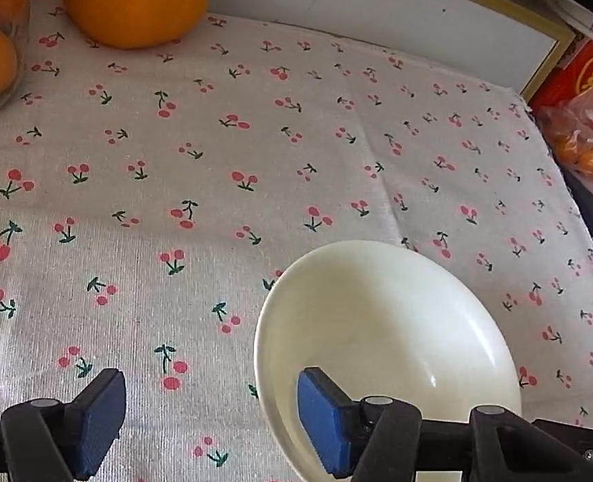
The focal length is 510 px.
From where the camera stands, is the spot at <16, 430> or the spot at <184, 146> closer?
Answer: the spot at <16, 430>
nearer the camera? the spot at <495, 278> or the spot at <18, 206>
Answer: the spot at <18, 206>
How far does the spot at <305, 461> lie from the point of view of this shot?
Answer: 15 cm
